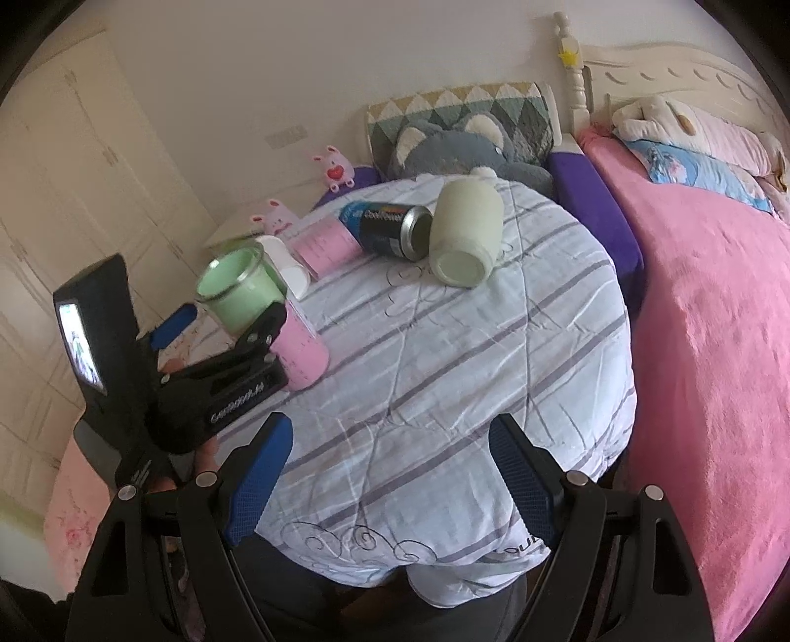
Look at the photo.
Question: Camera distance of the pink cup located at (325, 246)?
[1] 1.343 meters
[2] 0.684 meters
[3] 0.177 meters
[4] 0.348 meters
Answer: [4] 0.348 meters

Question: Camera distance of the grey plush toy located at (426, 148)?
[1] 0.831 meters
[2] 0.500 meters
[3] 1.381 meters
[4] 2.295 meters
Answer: [1] 0.831 meters

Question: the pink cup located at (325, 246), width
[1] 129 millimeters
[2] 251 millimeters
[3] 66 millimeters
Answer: [3] 66 millimeters

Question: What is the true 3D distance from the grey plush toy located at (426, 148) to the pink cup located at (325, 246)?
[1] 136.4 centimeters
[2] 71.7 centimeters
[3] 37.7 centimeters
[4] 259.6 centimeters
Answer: [2] 71.7 centimeters

